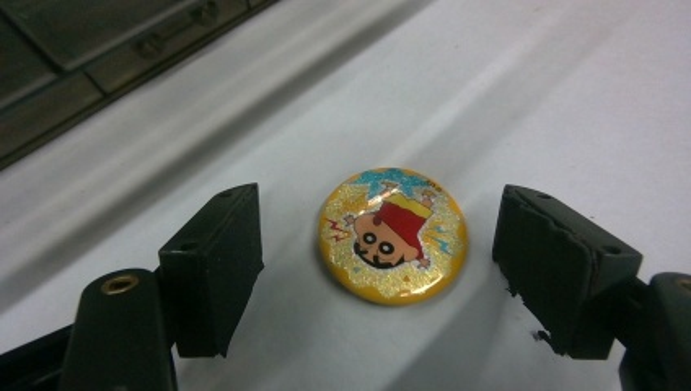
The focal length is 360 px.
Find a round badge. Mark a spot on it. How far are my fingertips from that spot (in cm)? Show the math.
Where the fingertips would meet: at (375, 219), depth: about 11.4 cm
Round badge: at (391, 222), depth: about 10.5 cm
Ahead = object depth - fingertip depth = 10.5 - 11.4 = -0.9 cm
Right of the fingertips: about 0.4 cm
Down from the fingertips: about 0.0 cm
Straight-line distance = sqrt(ahead^2 + right^2 + down^2) = sqrt((-0.9)^2 + 0.4^2 + 0.0^2) = 1.0 cm
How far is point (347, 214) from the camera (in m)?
0.107
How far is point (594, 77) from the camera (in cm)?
13.6
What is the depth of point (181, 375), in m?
0.092
